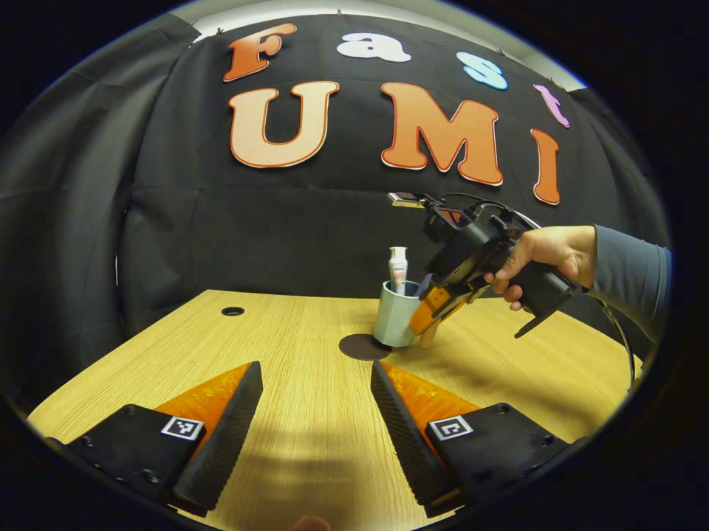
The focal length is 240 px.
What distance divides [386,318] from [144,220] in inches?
27.73

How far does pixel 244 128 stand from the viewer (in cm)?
50.1

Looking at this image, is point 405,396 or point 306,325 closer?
point 405,396

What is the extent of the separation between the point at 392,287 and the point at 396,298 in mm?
39

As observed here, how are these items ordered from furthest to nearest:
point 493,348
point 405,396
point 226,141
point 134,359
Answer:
point 226,141, point 493,348, point 134,359, point 405,396

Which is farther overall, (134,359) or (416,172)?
(416,172)

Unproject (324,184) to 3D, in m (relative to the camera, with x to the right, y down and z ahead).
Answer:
(-0.071, -0.239, 0.571)

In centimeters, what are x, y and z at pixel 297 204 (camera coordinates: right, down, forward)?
(-14.4, -18.1, 58.0)

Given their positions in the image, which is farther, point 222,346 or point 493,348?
point 493,348

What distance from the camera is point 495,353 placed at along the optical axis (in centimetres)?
38.7

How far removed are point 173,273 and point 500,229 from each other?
30.61 inches

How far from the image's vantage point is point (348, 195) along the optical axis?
58.6 cm

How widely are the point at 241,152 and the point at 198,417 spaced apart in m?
0.669

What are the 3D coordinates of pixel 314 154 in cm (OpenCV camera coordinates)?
(-9.3, -32.7, 54.3)

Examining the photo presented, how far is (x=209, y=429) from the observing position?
6.0 cm

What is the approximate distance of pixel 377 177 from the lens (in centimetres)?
57.8

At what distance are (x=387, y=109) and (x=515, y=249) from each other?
551 mm

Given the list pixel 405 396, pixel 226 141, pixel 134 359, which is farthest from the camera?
pixel 226 141

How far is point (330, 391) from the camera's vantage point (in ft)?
0.912

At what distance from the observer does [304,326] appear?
46.5cm

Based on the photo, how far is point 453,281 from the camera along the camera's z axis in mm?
269

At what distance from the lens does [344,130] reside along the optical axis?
1.739ft

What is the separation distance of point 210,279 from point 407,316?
0.567m
